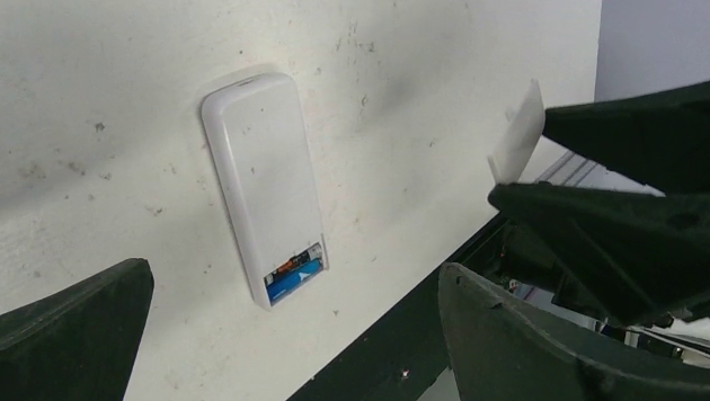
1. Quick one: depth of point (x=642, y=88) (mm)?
668 mm
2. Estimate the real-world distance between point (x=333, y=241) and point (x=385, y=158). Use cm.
7.3 cm
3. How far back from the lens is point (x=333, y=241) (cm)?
33.3 cm
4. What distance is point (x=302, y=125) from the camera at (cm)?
26.6 cm
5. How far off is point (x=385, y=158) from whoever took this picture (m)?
0.356 m
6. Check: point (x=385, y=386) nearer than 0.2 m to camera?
no
